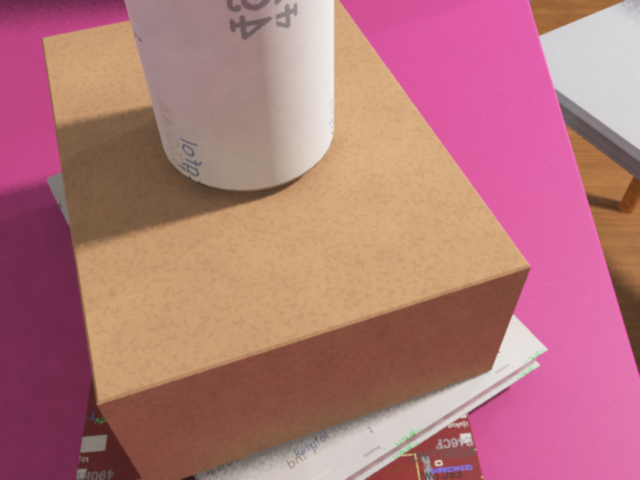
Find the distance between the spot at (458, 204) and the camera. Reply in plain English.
Close to 23.3 cm.

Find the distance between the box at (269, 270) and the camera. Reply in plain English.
Close to 21.5 cm.

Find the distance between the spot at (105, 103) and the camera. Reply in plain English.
Close to 27.3 cm.

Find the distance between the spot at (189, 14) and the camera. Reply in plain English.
Close to 18.0 cm.

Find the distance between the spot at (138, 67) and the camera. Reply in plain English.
Close to 28.9 cm.

